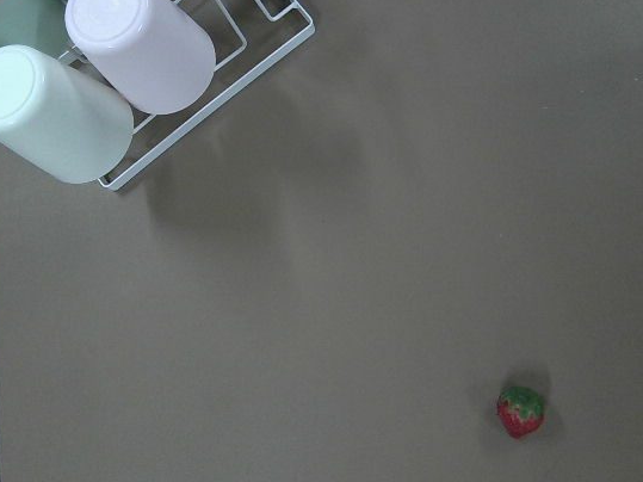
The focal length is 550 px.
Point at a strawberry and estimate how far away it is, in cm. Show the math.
Pixel: (520, 405)
Endpoints: (502, 418), (542, 398)
Span in pixels = √((542 - 502)² + (418 - 398)²) = 45 px
Actual span ≈ 3.2 cm
Distance from the camera = focal length · actual span / span in pixels = 550 · 3.2 / 45 = 39.1 cm
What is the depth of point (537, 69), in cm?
45.1
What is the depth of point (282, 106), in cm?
47.3
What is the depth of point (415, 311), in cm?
42.4
